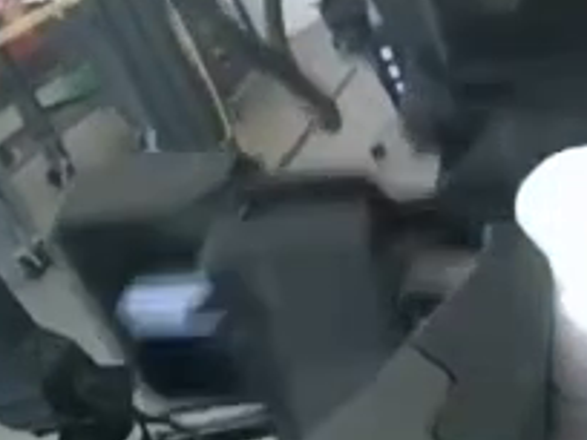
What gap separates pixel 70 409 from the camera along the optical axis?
859 mm

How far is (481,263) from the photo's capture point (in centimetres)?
8.8

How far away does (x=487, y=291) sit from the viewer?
3.21 inches

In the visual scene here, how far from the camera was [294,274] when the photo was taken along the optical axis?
16.8cm

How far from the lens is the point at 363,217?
0.526ft

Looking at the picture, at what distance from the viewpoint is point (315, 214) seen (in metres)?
0.168

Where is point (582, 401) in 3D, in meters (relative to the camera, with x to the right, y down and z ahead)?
(0.029, 0.018, 0.092)

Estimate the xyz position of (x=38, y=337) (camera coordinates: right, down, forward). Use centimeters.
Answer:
(-20.5, 9.6, 86.8)

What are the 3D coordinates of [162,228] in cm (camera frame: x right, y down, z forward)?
(-2.3, 0.1, 18.1)

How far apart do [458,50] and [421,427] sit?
106mm

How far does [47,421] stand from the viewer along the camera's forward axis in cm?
86.8

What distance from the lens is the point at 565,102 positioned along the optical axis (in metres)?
0.158

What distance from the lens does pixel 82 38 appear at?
4.565m
